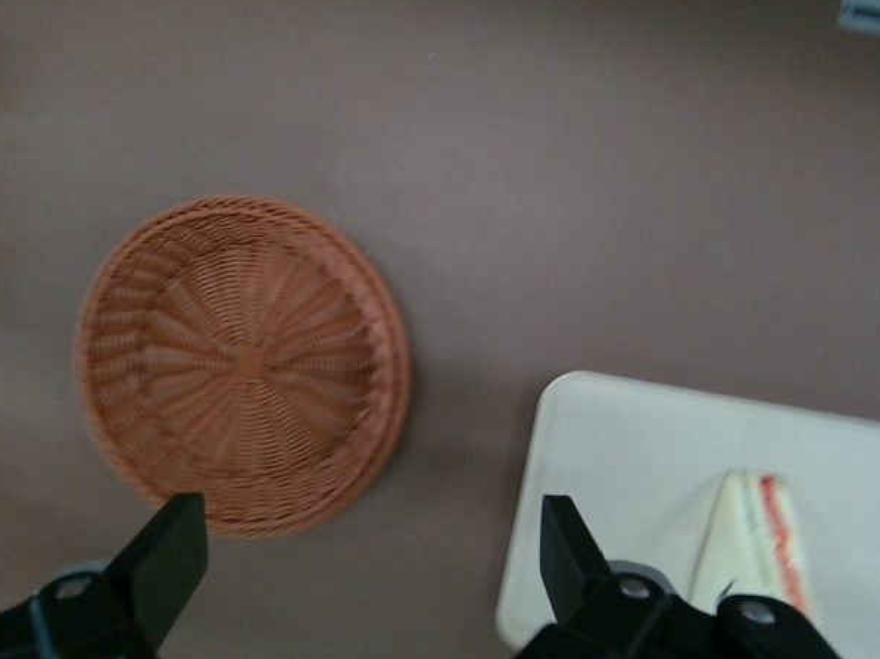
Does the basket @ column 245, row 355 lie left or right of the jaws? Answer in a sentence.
The basket @ column 245, row 355 is positioned to the gripper's left.

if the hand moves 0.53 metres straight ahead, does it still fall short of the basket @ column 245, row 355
no

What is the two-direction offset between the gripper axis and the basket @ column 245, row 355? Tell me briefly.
You'd move 0.147 metres to the left and 0.040 metres down.

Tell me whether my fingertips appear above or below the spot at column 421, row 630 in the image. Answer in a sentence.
In the image, the fingertips are above the spot at column 421, row 630.

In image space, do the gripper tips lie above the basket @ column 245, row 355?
No.

